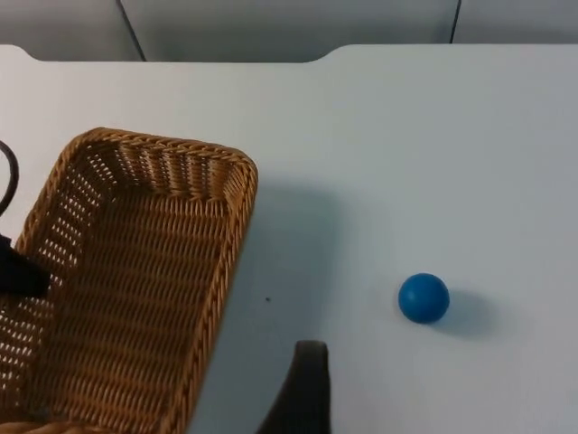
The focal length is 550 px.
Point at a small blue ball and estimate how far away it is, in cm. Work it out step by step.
Pixel: (424, 296)
Endpoints: (398, 298), (449, 298)
Size in the image = 449 − 398 = 51 px
Actual size ≈ 4.2 cm
Distance from the camera = focal length × actual size / size in the image = 550 × 4.2 / 51 = 45.3 cm
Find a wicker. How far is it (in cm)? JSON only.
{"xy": [135, 225], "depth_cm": 57.1}
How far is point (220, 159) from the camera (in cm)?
51.8
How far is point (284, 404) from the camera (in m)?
0.09
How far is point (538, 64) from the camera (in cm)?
62.7
